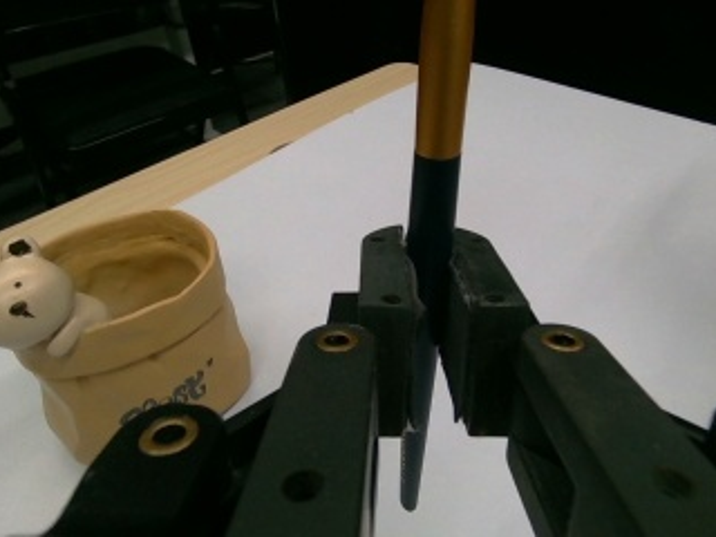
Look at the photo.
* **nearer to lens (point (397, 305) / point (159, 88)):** Point (397, 305)
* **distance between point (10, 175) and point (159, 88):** 0.912 metres
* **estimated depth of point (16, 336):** 0.146 metres
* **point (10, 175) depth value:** 1.661 metres
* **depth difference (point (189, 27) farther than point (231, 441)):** 1.457 metres
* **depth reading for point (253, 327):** 0.261 metres
